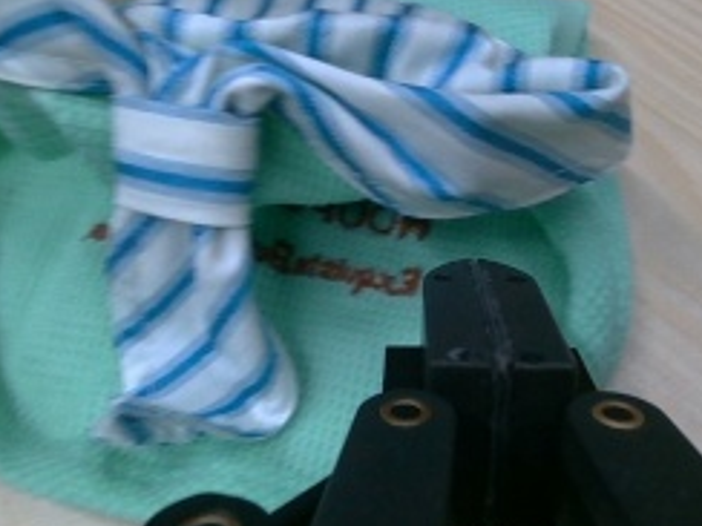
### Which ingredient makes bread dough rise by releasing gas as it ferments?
Yeast

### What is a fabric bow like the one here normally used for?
Decoration

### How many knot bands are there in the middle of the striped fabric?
One

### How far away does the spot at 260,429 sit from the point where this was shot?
It's roughly 13.1cm from the lens.

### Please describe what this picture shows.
A green textured fabric item with brown lettering and blue and white striped fabric on it lies on a light wood-grain surface, with a black gripper in front.

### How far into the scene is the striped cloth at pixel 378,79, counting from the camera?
That's 11.2cm.

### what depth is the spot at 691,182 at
The camera is 14.8cm from the spot at 691,182.

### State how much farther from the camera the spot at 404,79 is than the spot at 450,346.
Just about 3.7cm.

